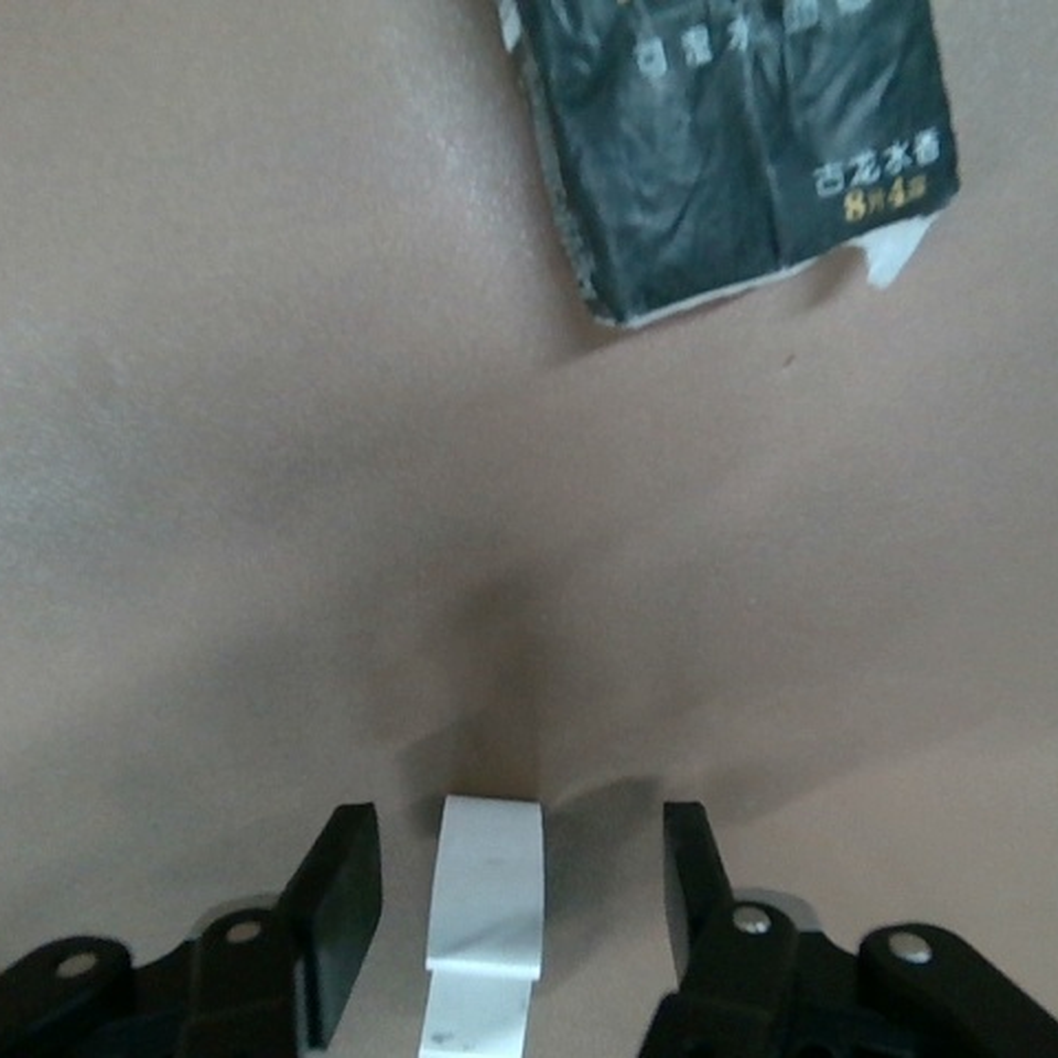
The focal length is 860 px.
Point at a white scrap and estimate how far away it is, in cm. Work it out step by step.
Location: (488, 893)
Edge pixels: (429, 925), (544, 933)
Size in pixels = √((544 − 429)² + (933 − 925)²) = 115 px
Physical size ≈ 1.8 cm
Distance = focal length × physical size ÷ size in pixels = 860 × 1.8 ÷ 115 = 13.5 cm
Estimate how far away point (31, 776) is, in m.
0.16
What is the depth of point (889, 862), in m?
0.17
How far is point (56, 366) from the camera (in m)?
0.14
